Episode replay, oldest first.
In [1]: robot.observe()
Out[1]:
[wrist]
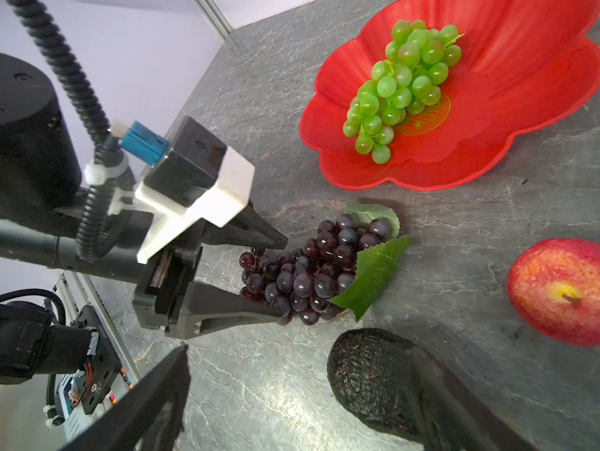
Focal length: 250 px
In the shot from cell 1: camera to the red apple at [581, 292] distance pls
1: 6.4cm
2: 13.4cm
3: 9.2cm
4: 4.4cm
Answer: 2
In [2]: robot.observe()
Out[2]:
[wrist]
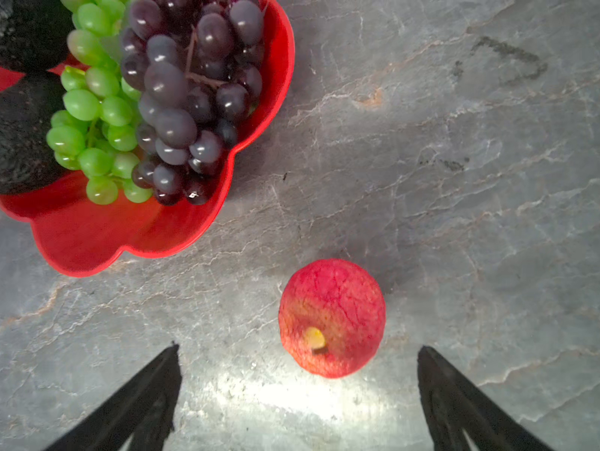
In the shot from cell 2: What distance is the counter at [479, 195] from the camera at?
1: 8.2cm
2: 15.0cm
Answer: 2
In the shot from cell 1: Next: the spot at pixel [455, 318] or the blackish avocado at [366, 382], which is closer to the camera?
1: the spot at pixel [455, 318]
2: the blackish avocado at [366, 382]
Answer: 2
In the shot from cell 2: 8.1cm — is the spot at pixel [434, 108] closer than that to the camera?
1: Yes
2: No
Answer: 2
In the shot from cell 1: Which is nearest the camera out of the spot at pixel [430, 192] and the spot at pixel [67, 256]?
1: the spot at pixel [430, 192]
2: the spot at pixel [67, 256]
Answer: 2
